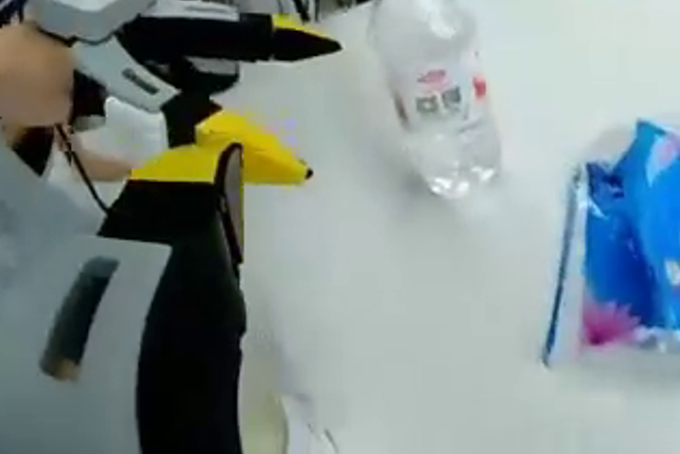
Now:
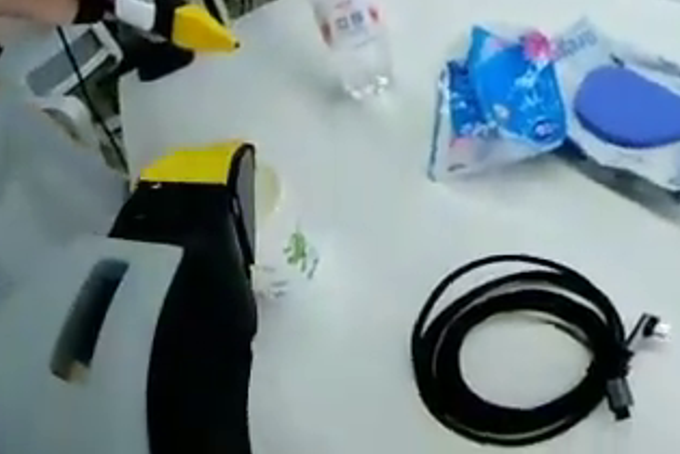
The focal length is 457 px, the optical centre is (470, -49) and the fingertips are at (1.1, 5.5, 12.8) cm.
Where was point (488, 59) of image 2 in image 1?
[659, 175]
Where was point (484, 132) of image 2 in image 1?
[642, 310]
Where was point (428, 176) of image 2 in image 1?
[544, 359]
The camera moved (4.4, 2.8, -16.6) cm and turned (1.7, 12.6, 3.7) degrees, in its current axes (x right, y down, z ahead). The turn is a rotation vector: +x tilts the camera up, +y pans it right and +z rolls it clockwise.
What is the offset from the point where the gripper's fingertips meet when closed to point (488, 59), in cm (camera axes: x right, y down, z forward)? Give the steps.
Match in image 1: (659, 175)
Lens distortion: too large to triangulate
Depth by eye ≈ 38.7 cm
Right of the camera ≈ 1.6 cm
Down from the camera ≈ 9.3 cm
Offset = (right, down, depth) - fingertips = (1.6, 9.3, 38.7) - (1.1, 5.5, 12.8) = (0.5, 3.8, 25.9) cm
Between the fingers? no
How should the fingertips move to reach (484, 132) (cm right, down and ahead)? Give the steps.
Match in image 1: (642, 310)
Lens distortion: too large to triangulate
Depth by eye ≈ 29.2 cm
Right of the camera ≈ 0.9 cm
Down from the camera ≈ 12.2 cm
Offset = (right, down, depth) - fingertips = (0.9, 12.2, 29.2) - (1.1, 5.5, 12.8) = (-0.2, 6.7, 16.4) cm
Between the fingers? no
